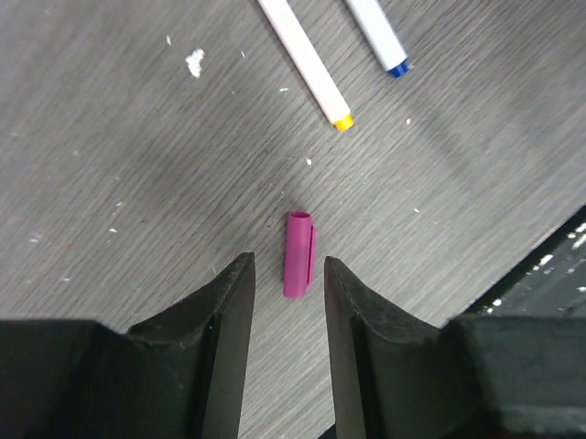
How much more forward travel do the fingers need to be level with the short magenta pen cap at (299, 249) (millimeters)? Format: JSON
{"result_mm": 16}
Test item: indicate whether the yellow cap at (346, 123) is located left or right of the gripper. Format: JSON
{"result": "right"}
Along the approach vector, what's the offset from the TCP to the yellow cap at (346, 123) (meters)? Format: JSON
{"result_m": 0.048}
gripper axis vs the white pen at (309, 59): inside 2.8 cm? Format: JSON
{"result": false}
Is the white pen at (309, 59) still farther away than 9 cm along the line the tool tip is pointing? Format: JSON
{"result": false}
